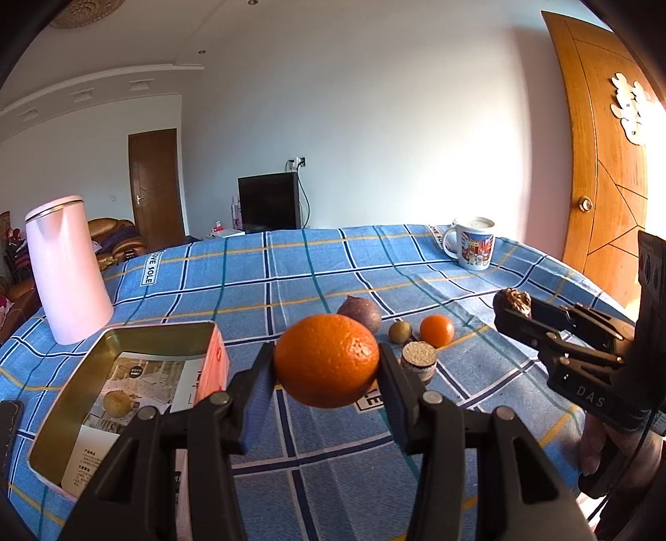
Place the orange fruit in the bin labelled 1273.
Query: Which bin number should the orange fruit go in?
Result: Bin 1273.
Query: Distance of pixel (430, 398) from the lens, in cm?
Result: 7.4 centimeters
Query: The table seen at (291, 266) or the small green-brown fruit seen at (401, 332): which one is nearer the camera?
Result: The small green-brown fruit
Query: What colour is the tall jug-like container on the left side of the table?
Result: The tall container is pale pink.
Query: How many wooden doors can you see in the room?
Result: Two doors.
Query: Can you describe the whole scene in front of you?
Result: I'm holding an orange fruit in my gripper over a table covered with a checked cloth. On the table are a rectangular tin, a tall container, a printed mug and some small round items, and another gripper is at the right. Behind the table is a room with pale walls, a dark screen and brown leather seating.
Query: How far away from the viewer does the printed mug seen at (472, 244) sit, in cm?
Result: 43.8 centimeters
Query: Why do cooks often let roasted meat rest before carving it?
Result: Resting lets the juices settle so that less runs out when the meat is cut.
